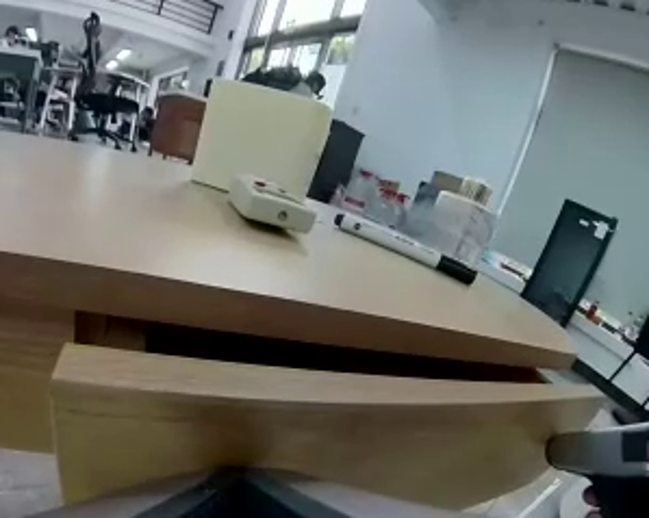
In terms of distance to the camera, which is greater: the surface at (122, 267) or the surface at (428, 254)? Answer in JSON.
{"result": "surface at (428, 254)"}

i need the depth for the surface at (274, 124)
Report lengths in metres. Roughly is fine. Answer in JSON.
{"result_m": 0.30}

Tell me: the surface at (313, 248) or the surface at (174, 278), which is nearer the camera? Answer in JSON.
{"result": "surface at (174, 278)"}

